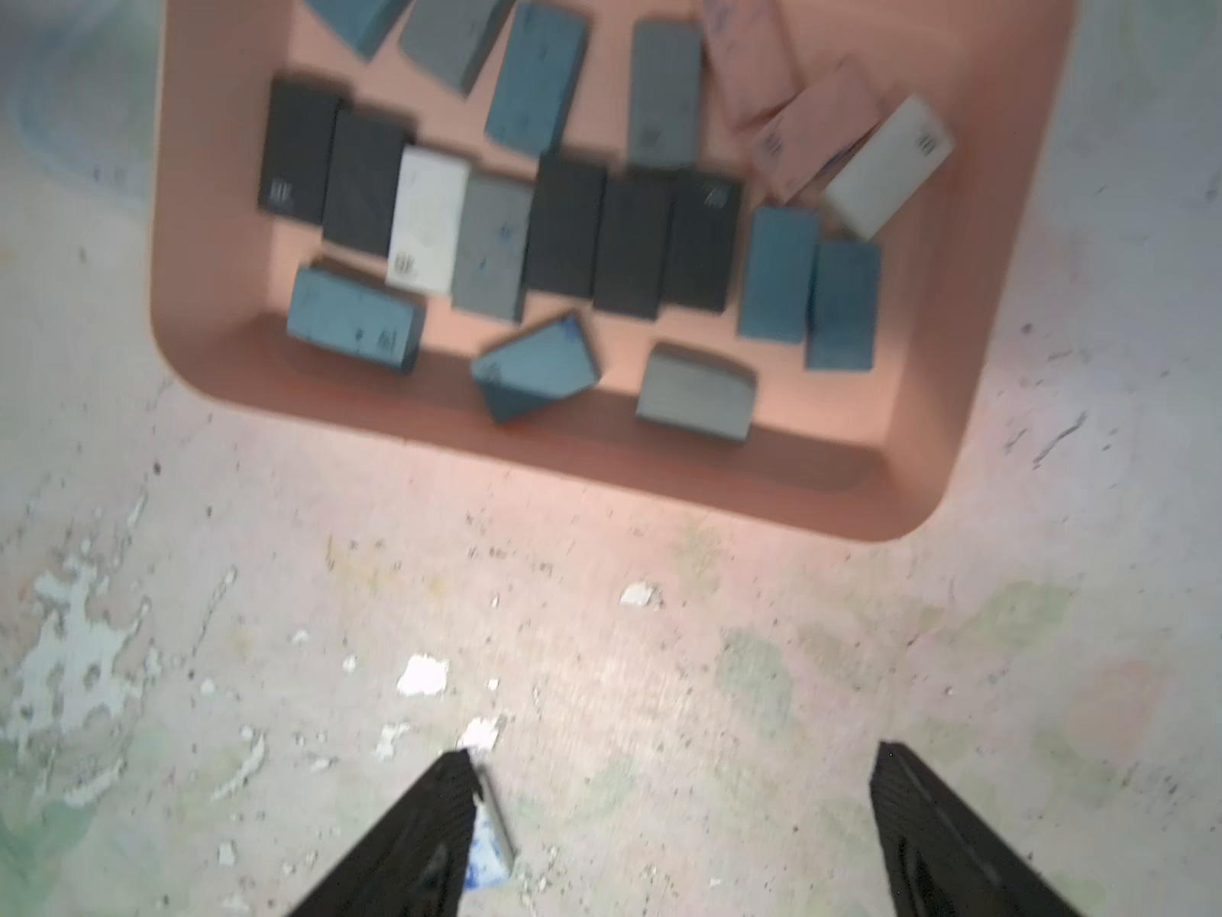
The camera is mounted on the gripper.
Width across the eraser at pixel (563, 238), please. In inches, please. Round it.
1 inch.
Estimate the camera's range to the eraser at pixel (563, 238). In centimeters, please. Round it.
19 centimeters.
